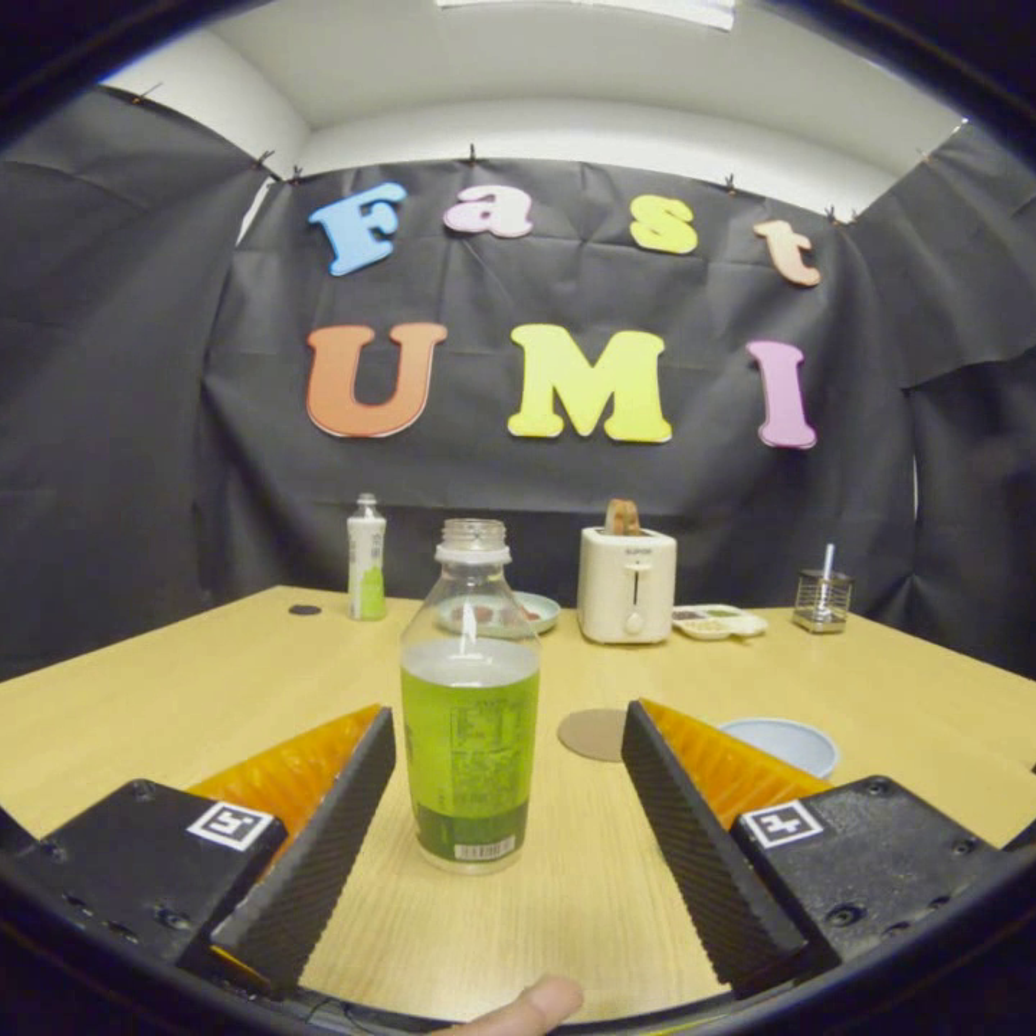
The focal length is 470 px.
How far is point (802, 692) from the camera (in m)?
0.382
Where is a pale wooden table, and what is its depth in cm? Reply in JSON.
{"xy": [184, 691], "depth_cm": 33.2}
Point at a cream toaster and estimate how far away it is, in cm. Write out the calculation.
Position in the image: (626, 583)
Edges: (579, 584), (674, 587)
Size in the image = sqrt((674 - 579)^2 + (587 - 584)^2) = 95 px
Actual size: about 13.1 cm
Distance from the camera = focal length * actual size / size in the image = 470 * 13.1 / 95 = 64.8 cm
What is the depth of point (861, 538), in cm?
87.7
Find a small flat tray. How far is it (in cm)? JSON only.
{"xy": [718, 622], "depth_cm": 65.6}
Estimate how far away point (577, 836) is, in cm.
20.3
